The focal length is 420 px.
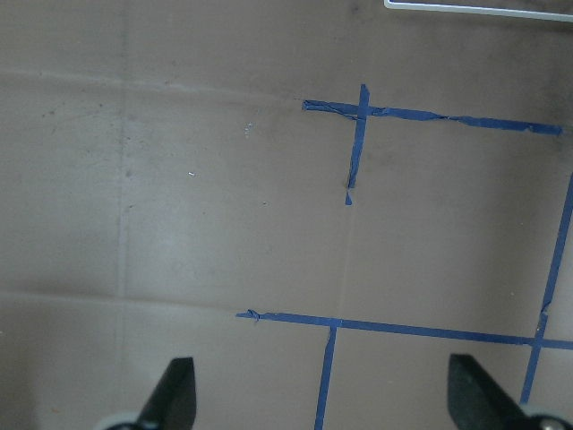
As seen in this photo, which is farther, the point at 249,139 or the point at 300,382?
the point at 300,382

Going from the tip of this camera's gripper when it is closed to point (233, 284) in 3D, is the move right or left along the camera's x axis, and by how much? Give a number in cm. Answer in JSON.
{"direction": "left", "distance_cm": 7.5}

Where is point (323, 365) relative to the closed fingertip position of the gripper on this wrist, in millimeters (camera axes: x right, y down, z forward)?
(30, 120, 332)

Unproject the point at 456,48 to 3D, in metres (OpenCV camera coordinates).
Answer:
(0.172, -0.171, 0.427)

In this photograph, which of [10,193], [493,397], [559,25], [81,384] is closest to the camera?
[493,397]

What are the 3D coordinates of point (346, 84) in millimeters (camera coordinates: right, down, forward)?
(60, -136, 434)

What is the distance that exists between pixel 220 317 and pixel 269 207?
142mm

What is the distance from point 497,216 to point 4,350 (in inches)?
23.28

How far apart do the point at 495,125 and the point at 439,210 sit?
10.5cm

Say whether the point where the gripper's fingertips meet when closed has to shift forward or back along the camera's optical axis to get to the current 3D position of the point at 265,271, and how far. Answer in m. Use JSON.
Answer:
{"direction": "forward", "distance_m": 0.312}

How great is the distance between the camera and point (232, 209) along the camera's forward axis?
0.460m

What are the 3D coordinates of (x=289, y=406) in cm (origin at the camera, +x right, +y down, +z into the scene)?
(0.1, 23.1, 50.3)

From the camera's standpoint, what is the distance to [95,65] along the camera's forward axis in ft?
1.423

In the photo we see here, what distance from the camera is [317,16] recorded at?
423mm

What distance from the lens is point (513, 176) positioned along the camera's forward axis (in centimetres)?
45.0

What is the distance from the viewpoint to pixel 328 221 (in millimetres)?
461

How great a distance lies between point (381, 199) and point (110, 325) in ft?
1.129

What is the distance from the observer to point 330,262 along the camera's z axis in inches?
18.48

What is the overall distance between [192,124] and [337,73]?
0.530ft

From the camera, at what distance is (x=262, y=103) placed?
1.440 ft

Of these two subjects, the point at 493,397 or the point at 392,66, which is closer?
the point at 493,397

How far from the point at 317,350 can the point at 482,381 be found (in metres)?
0.382

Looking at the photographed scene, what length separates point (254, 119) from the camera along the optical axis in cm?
44.2

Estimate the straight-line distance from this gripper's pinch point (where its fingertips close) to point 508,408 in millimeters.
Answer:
68

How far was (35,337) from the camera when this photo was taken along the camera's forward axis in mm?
490

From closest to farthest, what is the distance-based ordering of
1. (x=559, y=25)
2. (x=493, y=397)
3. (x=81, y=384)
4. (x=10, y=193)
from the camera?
(x=493, y=397) < (x=559, y=25) < (x=10, y=193) < (x=81, y=384)

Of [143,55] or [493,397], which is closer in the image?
[493,397]
